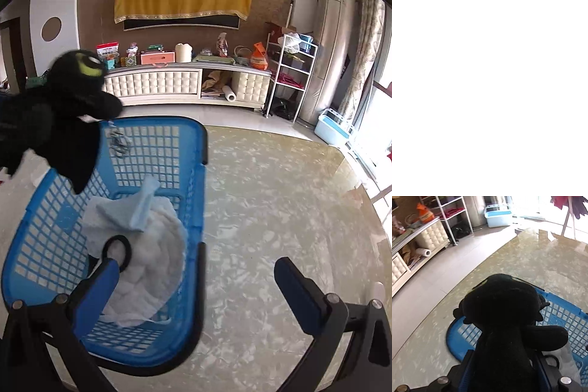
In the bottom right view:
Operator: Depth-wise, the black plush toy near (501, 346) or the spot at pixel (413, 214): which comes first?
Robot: The black plush toy near (501, 346).
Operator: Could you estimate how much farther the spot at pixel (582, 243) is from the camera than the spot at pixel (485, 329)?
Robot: About 0.425 m.
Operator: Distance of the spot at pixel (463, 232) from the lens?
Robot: About 1.635 m.
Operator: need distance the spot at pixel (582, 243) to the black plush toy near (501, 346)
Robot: About 0.659 m.
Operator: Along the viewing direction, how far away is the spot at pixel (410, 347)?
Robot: About 0.370 m.
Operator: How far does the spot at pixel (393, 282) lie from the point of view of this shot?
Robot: About 1.201 m.
